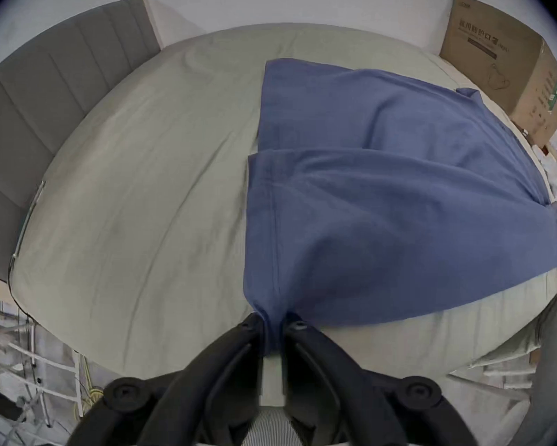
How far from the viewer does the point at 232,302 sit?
4.30 inches

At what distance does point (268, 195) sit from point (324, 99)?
0.507 ft

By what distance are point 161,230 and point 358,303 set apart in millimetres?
146

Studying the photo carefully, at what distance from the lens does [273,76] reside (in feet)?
0.785

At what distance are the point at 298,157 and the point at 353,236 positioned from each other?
0.249 ft

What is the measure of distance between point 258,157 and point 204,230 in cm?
7.3

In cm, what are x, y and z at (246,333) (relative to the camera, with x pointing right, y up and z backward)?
(-1.4, -5.0, -8.0)

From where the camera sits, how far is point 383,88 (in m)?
0.216

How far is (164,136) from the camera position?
0.190 m

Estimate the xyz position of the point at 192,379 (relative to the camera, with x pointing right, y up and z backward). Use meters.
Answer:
(-0.028, -0.051, -0.048)

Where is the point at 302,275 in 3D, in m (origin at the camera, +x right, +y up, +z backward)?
(0.014, -0.030, -0.111)

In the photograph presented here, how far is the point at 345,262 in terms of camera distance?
4.43 inches

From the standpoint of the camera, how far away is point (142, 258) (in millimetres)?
123

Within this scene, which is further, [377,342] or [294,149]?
[294,149]

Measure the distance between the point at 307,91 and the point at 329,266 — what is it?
21.6 cm

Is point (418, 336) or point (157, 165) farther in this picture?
point (157, 165)

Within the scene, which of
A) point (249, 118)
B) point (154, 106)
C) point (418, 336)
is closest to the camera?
point (418, 336)

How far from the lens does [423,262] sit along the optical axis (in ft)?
0.365

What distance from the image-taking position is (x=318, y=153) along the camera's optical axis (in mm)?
152

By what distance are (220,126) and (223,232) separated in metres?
0.123

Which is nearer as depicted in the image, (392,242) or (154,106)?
(392,242)

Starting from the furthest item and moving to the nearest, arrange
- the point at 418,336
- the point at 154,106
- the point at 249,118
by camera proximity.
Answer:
the point at 154,106
the point at 249,118
the point at 418,336

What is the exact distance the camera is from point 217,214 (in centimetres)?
13.7
